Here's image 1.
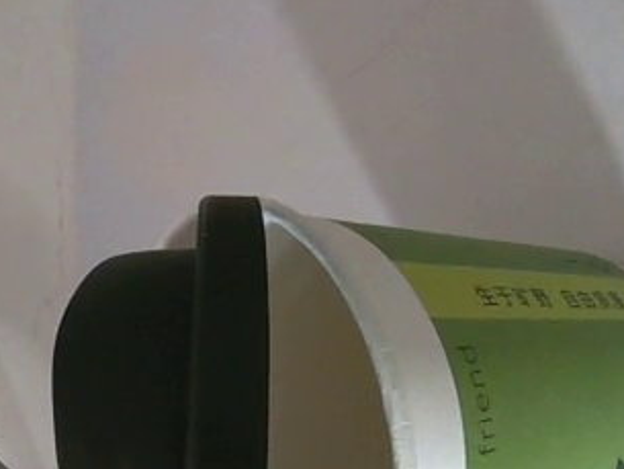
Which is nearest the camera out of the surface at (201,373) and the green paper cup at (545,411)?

the surface at (201,373)

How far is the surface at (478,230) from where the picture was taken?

about 0.240 m

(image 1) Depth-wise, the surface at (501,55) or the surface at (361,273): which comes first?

the surface at (361,273)

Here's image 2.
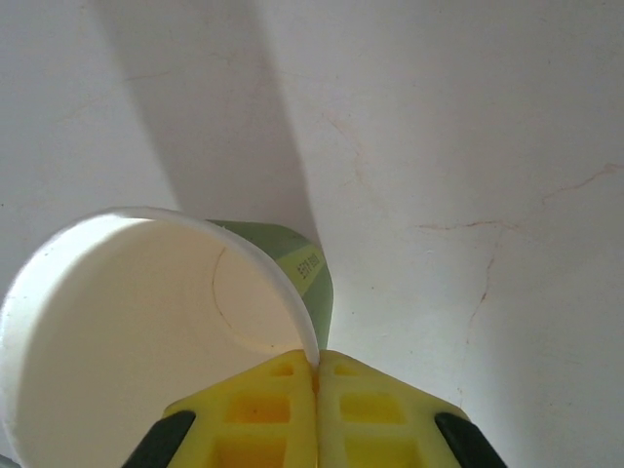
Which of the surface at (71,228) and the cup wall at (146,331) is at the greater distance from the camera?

the cup wall at (146,331)

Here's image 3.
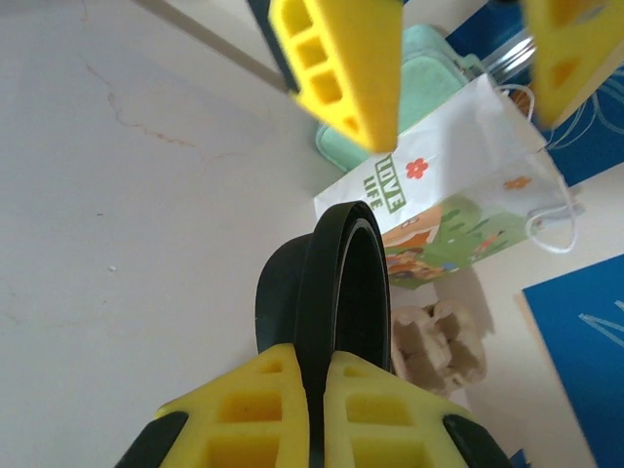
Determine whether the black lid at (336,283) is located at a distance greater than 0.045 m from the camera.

yes

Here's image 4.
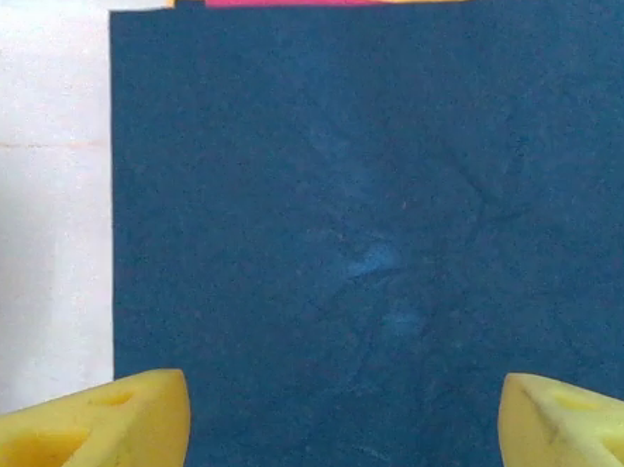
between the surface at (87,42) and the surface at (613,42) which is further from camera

the surface at (87,42)

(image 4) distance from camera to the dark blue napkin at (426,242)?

about 0.164 m

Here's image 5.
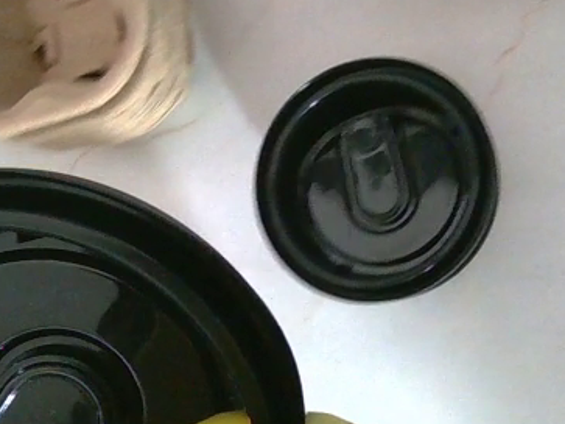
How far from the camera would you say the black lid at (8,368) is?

about 0.106 m

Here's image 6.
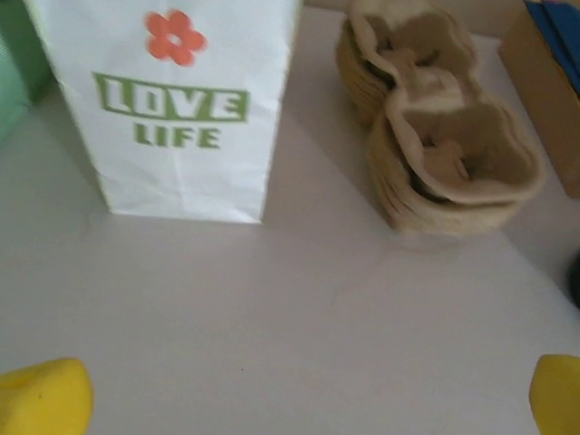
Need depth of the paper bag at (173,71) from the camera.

about 0.205 m

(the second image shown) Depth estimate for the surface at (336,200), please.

about 0.187 m

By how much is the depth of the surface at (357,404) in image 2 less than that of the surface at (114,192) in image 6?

0.220 m

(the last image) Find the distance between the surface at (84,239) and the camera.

about 0.308 m

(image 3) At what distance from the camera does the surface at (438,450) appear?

about 0.055 m

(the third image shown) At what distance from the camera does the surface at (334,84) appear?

about 0.124 m

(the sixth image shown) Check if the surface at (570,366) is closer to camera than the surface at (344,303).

yes

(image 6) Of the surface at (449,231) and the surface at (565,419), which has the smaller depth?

the surface at (565,419)

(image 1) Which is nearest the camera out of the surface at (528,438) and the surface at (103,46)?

the surface at (528,438)

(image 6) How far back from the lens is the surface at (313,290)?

about 0.314 m

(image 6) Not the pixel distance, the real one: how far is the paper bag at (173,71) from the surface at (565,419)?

about 0.194 m

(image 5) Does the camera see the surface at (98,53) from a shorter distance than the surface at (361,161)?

no

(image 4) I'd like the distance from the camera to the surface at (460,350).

about 0.156 m

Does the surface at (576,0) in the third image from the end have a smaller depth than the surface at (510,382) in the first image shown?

no

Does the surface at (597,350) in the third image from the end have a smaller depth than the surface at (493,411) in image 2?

yes

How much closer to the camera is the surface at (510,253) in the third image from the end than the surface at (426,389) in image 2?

0.027 m

